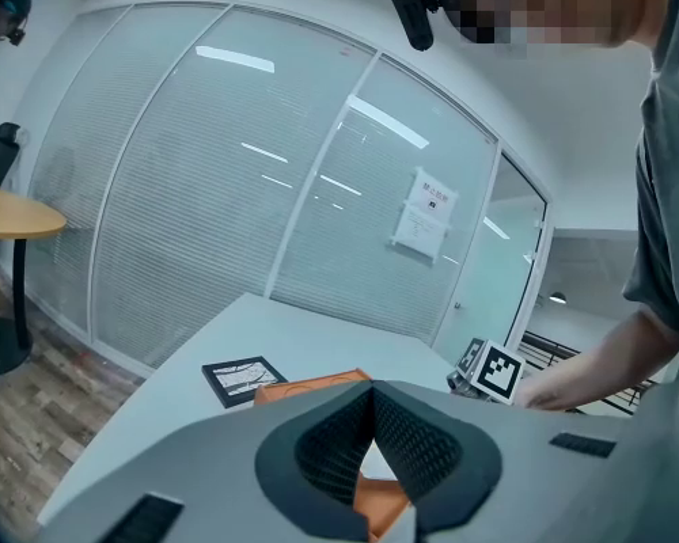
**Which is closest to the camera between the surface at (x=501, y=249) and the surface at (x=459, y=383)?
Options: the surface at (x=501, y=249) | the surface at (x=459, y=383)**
the surface at (x=459, y=383)

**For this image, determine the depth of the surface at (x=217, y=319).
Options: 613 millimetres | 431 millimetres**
613 millimetres

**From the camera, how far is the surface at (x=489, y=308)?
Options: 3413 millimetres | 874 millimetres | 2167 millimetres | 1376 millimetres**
1376 millimetres

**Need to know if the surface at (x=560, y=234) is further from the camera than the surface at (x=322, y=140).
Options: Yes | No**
Yes

